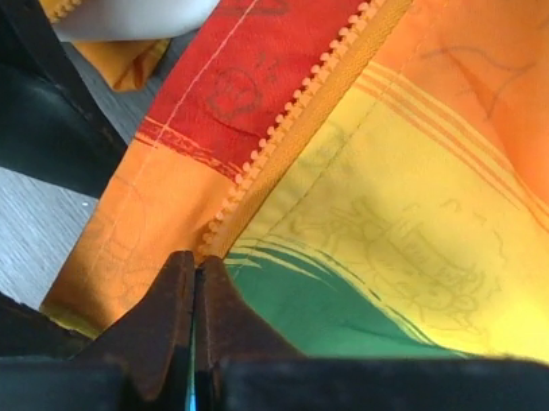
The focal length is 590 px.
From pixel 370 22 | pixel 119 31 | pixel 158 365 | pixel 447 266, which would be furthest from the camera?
pixel 119 31

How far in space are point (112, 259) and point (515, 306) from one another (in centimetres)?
10.5

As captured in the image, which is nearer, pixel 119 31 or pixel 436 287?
pixel 436 287

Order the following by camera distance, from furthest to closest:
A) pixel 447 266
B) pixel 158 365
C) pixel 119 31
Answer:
1. pixel 119 31
2. pixel 447 266
3. pixel 158 365

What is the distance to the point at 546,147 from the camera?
0.487ft

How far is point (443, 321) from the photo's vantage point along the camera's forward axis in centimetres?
16.7

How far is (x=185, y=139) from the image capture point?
14.2 cm

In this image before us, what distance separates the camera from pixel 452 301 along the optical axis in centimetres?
16.2

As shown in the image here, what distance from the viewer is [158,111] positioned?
0.141 metres

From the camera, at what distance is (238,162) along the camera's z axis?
145 mm

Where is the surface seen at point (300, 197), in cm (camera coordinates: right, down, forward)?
(0.6, -0.2, 15.1)

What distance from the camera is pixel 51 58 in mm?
139

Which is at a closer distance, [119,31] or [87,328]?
[87,328]

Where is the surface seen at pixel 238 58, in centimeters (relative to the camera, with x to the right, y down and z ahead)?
(-0.9, -3.5, 13.9)

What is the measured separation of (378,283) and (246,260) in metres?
0.037

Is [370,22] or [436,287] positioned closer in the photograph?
[370,22]

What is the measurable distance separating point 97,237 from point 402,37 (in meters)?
0.089

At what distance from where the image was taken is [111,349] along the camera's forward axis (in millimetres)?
84

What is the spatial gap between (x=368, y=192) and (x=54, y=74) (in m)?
0.084

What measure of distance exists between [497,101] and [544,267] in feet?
0.143

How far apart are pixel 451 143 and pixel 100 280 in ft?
0.308

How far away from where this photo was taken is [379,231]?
15.5 centimetres

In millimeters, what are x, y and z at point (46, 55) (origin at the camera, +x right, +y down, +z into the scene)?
(-56, -37, 136)
